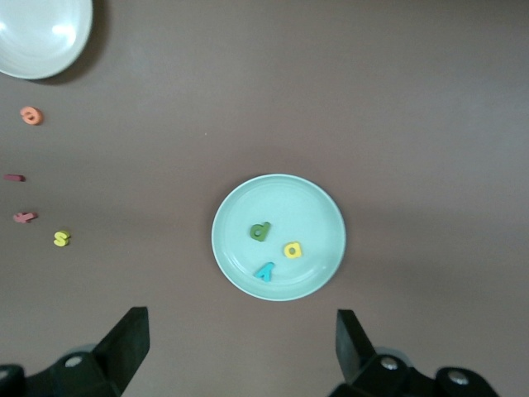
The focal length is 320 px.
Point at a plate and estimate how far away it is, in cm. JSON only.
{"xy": [302, 214], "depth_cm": 48.7}
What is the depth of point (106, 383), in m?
0.093
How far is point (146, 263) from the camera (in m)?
0.527
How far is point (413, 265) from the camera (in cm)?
49.9
